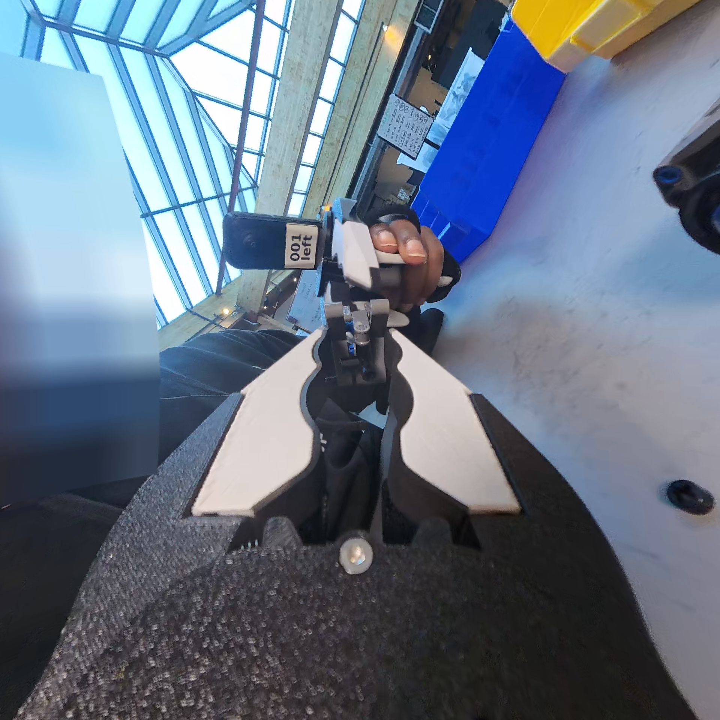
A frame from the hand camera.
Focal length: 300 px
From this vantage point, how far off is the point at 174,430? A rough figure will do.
~28 centimetres
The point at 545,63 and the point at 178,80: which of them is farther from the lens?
The point at 178,80
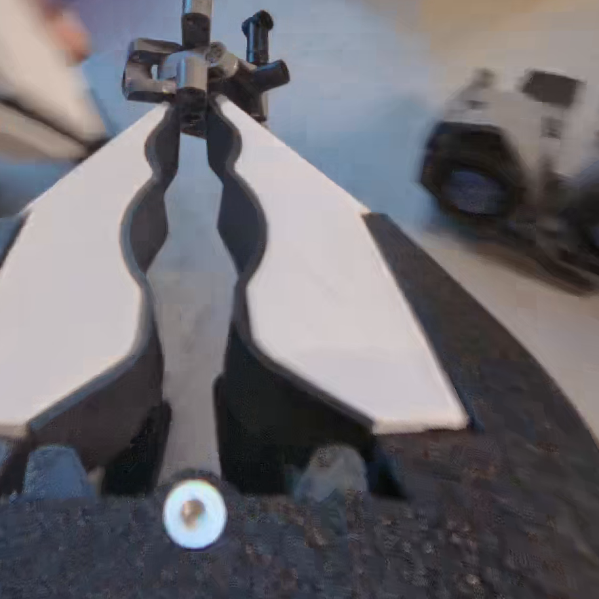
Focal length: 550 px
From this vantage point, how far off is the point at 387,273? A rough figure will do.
~9 centimetres
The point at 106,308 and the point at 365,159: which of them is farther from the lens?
The point at 365,159
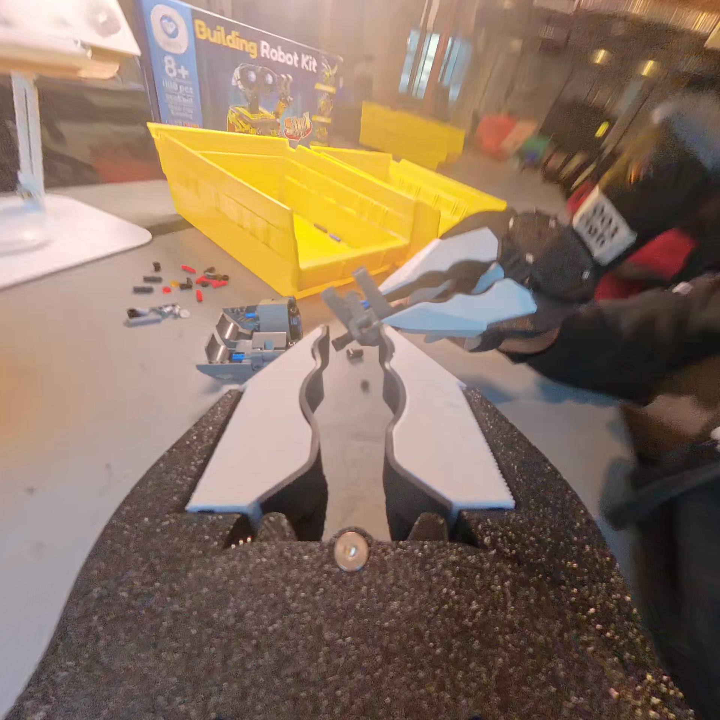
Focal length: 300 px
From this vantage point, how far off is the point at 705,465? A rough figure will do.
~18 centimetres
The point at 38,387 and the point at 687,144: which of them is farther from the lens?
The point at 38,387
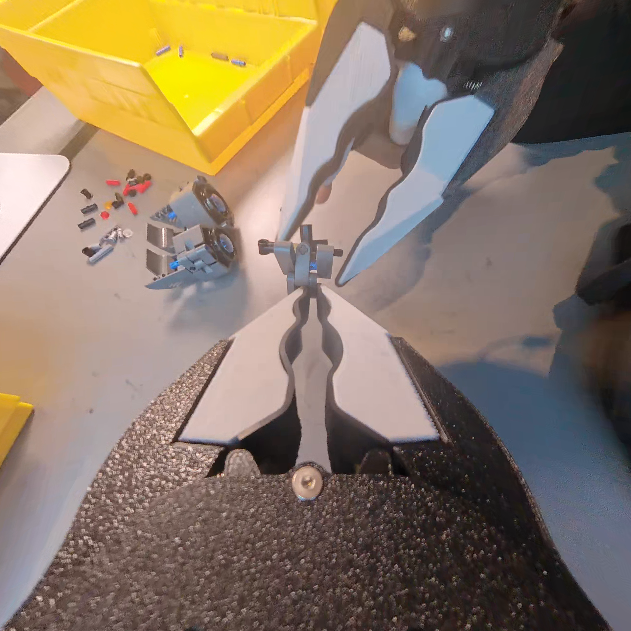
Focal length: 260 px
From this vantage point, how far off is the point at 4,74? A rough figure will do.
~163 centimetres
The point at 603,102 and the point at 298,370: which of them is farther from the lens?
The point at 603,102
